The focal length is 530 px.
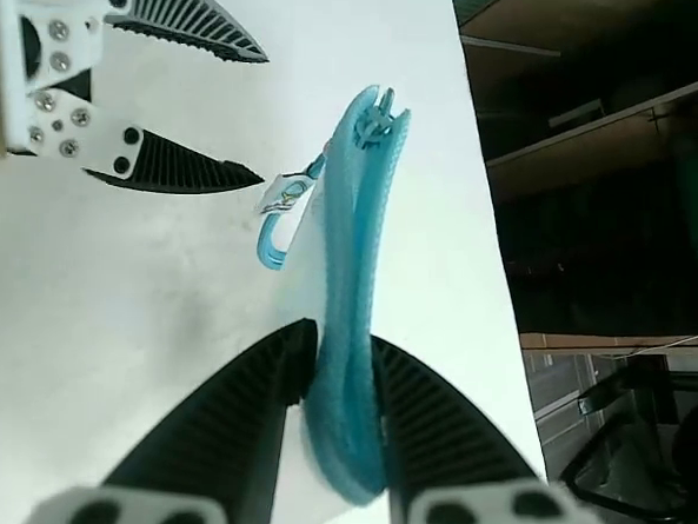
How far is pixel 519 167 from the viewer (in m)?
1.562

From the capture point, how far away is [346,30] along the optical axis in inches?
19.03

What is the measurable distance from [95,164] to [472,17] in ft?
4.861

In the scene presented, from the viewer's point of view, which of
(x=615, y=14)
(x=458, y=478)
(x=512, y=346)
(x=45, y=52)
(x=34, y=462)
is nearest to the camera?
(x=458, y=478)

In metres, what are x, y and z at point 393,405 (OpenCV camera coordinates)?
(0.009, 0.030, 0.110)

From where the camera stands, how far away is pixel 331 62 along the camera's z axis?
46.6 cm

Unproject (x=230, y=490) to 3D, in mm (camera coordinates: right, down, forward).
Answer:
(-19, 36, 84)

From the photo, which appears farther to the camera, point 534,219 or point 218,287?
point 534,219

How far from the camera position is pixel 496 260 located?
55.9 centimetres

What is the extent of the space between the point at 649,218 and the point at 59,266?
1.223 meters

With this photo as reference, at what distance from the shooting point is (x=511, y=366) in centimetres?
54.7

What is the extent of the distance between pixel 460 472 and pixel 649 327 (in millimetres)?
1298

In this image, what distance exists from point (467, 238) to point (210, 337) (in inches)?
11.28

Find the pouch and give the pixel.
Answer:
(357, 199)

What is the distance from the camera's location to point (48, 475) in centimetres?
29.7

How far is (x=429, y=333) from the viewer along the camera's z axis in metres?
0.484

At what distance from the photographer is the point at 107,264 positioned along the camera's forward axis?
33.3cm

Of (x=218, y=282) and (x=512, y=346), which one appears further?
(x=512, y=346)
